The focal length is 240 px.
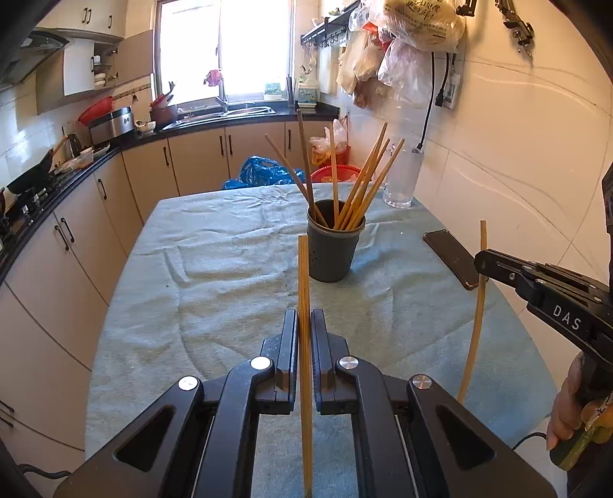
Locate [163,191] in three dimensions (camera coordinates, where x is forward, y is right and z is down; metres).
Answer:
(1.341, -0.955, -0.430)

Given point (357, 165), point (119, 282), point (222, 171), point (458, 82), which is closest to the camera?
point (119, 282)

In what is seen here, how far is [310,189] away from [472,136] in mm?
532

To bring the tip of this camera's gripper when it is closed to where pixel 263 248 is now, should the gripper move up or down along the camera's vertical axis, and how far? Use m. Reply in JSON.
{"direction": "up", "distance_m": 0.047}

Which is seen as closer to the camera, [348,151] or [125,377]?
[125,377]

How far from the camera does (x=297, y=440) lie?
0.611 feet

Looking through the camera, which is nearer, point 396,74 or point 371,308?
point 371,308

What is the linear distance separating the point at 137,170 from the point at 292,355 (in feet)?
5.447

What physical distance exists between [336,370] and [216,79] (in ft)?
5.944

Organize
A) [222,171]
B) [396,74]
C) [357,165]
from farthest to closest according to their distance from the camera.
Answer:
[222,171] > [357,165] > [396,74]

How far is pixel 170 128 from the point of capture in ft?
3.752

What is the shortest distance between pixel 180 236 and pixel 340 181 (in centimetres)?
79.4

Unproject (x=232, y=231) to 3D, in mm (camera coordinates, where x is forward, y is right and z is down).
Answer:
(446, -142, -47)

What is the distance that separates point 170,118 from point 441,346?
194.8 centimetres

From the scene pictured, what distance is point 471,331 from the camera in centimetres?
28.6

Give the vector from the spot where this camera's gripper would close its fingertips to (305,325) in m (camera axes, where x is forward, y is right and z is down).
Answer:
(-0.017, 0.000, 0.000)

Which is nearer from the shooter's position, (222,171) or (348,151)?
(348,151)

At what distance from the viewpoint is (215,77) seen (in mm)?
1200

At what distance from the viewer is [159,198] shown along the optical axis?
1365 millimetres

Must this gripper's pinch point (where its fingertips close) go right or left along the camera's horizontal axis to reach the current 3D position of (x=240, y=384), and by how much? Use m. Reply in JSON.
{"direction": "left", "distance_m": 0.020}

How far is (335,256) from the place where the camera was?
1.063 feet

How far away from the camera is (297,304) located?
32.4 cm

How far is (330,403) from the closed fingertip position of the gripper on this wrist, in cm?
7.0

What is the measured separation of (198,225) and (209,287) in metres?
0.184

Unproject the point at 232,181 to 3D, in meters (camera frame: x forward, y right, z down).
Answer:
(0.826, -0.272, -0.277)

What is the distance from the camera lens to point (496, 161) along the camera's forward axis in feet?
1.333

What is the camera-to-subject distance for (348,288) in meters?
0.351
